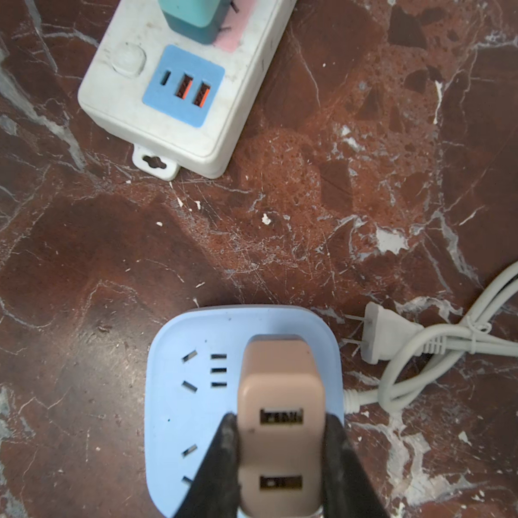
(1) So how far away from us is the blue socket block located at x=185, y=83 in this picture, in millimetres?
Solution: 155 millimetres.
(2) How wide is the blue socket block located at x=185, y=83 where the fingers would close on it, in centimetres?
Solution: 3.3 centimetres.
